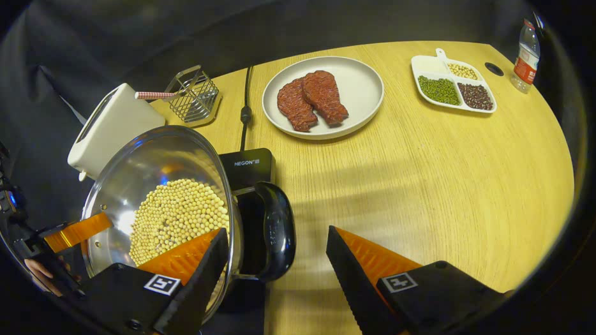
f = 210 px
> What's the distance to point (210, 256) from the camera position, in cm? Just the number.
10.6
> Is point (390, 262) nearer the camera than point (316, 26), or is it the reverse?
point (390, 262)
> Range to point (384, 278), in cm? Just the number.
7.7
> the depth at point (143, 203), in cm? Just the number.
22.2
